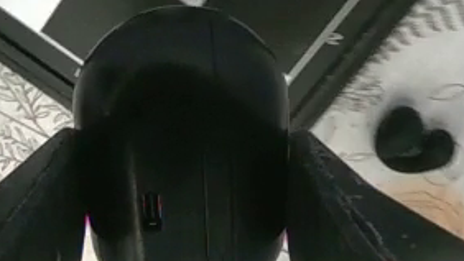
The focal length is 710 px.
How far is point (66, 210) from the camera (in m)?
0.119
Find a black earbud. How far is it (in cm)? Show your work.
Position in the image: (412, 148)
Endpoints: (378, 123), (443, 166)
Size in pixels = sqrt((443 - 378)^2 + (166 - 123)^2) = 78 px
Actual size ≈ 2.5 cm
Depth = focal length * actual size / size in pixels = 710 * 2.5 / 78 = 22.8 cm
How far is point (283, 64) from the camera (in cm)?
21.9
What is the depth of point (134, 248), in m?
0.133
